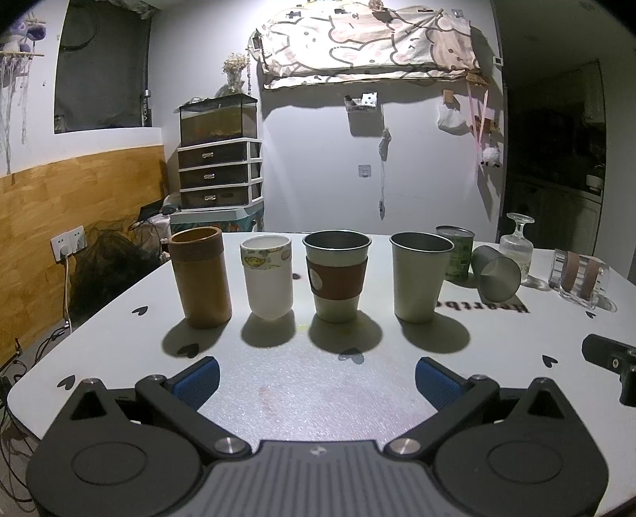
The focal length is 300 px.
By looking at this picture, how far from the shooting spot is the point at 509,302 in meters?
0.421

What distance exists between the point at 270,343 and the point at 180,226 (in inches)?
40.29

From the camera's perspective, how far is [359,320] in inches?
15.46

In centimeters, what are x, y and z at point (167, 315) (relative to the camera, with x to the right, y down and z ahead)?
(-22.8, 3.9, 40.7)

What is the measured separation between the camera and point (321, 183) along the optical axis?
1300 millimetres

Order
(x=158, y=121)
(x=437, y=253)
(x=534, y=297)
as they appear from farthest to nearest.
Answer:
(x=158, y=121), (x=534, y=297), (x=437, y=253)

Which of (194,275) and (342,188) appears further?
(342,188)

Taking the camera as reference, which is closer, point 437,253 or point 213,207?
point 437,253

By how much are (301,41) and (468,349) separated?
1.373 meters

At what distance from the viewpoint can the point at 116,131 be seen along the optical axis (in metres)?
0.956

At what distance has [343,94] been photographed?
1089mm

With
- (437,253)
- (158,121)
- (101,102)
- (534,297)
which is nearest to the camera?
(437,253)

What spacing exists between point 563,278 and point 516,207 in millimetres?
2741

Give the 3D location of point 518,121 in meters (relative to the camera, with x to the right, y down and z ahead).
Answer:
(2.155, -1.809, 2.245)

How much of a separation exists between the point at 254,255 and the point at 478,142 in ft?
4.077

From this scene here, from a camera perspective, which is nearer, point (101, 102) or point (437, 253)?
point (437, 253)

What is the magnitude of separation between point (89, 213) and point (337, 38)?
4.189 feet

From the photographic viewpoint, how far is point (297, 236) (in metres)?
0.760

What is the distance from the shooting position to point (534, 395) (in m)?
0.070

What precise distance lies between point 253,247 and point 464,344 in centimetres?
29.2

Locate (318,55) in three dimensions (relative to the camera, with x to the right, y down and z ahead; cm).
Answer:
(0.4, -102.5, 99.3)

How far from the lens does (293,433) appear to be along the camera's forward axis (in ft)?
0.753

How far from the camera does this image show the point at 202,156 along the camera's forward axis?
1.085m
